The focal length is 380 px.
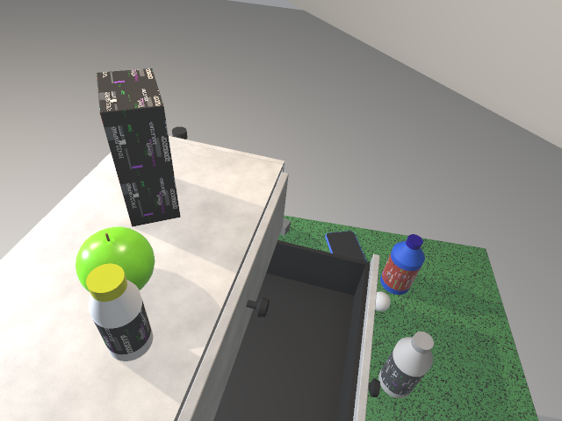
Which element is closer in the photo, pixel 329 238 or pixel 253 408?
pixel 253 408

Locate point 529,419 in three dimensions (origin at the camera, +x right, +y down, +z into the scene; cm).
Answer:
(42.6, 35.9, 65.7)

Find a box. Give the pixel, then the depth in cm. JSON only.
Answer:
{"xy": [139, 144], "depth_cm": 43.1}

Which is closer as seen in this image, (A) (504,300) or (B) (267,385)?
(B) (267,385)

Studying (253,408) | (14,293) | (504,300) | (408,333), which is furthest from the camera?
(504,300)

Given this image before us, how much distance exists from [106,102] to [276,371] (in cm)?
50.9

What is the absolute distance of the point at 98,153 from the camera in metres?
2.291

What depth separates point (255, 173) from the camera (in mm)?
612

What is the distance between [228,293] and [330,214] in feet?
5.416

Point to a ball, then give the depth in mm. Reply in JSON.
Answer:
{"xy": [382, 302], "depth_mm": 763}

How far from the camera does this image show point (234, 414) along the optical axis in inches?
24.26

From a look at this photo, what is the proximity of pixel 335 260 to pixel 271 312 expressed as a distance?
0.162 m

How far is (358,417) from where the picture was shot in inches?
19.94

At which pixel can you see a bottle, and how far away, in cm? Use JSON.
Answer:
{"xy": [118, 312], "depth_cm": 32.9}

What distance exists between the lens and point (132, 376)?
1.220 ft

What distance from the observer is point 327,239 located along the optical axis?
912 millimetres

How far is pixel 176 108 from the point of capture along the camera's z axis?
2733 millimetres

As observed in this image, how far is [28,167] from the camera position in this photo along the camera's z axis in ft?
7.061

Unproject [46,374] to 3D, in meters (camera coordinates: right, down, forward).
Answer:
(-0.225, 0.158, 0.367)

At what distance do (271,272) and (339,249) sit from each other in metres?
0.178
